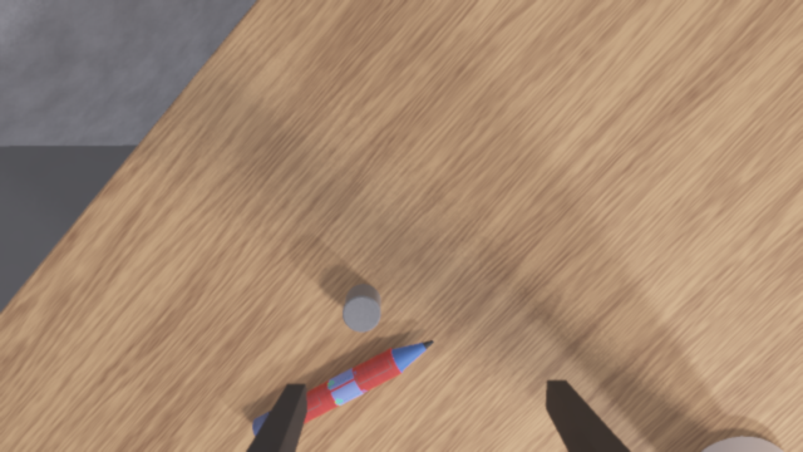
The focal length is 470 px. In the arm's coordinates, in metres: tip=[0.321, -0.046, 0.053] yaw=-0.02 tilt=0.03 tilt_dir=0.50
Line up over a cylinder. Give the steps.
Cylinder: at (361, 308)
Where the gripper would land: (405, 275)
Gap right in the picture ≈ -0.028 m
Gap up in the picture ≈ -0.013 m
Picture right, in the arm's axes = (cos(yaw), sin(yaw)) = (cos(-0.02), sin(-0.02)) = (1.000, -0.020)
Picture up, in the arm's axes = (-sin(yaw), cos(yaw)) = (0.020, 1.000)
Move = gap right × picture right + gap up × picture up = -0.028 × (1.000, -0.020) + (-0.013) × (0.020, 1.000) = (-0.028, -0.012) m
New position = tip + move = (0.321, -0.046) + (-0.028, -0.012) = (0.293, -0.058) m
Length of the move = √((-0.028)² + (-0.012)²) = 0.030 m
Lined up already (within 0.02 m)? 0.030 ≥ 0.02, so no
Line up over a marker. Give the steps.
Marker: at (356, 381)
Where the gripper would land: (405, 275)
Gap right in the picture ≈ -0.033 m
Gap up in the picture ≈ -0.065 m
Picture right, in the arm's axes = (cos(yaw), sin(yaw)) = (cos(-0.02), sin(-0.02)) = (1.000, -0.020)
Picture up, in the arm's axes = (-sin(yaw), cos(yaw)) = (0.020, 1.000)
Move = gap right × picture right + gap up × picture up = -0.033 × (1.000, -0.020) + (-0.065) × (0.020, 1.000) = (-0.034, -0.064) m
New position = tip + move = (0.321, -0.046) + (-0.034, -0.064) = (0.287, -0.110) m
Length of the move = √((-0.034)² + (-0.064)²) = 0.072 m
Lined up already (within 0.02 m)? 0.072 ≥ 0.02, so no
